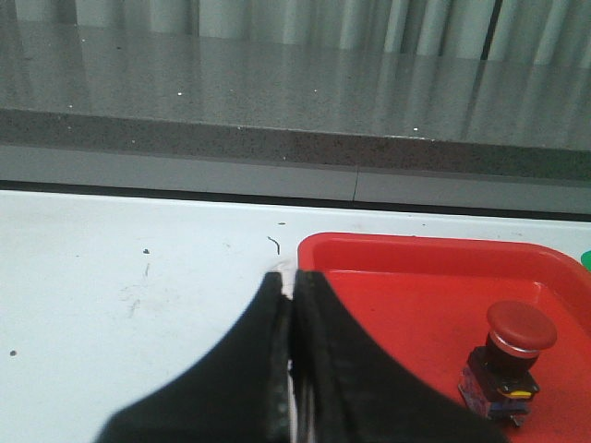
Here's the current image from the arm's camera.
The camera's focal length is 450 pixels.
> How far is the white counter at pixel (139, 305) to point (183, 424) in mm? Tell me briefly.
Estimated: 336 millimetres.
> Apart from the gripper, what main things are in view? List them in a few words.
red tray, dark object with red top, white tabletop, speckled counter
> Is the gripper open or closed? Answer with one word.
closed
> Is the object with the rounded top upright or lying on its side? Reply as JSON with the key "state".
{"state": "upright"}
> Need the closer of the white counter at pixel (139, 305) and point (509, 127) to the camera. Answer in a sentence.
The closer one is the white counter at pixel (139, 305).
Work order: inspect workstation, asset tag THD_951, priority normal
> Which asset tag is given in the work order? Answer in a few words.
THD_951
